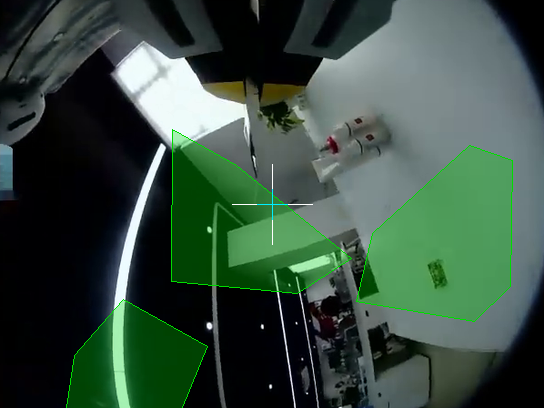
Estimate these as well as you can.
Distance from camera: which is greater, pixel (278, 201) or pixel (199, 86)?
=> Pixel (278, 201)
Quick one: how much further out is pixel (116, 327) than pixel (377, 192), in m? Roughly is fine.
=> Approx. 0.3 meters
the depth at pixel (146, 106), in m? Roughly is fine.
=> Approx. 2.1 meters
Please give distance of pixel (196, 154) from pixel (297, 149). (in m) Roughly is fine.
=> Approx. 1.6 meters
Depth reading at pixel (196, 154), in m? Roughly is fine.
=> Approx. 2.8 meters
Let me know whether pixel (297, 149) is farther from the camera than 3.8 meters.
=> No
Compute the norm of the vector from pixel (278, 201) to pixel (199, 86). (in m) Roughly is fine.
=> Approx. 2.5 meters
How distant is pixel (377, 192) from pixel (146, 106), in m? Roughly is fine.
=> Approx. 2.9 meters
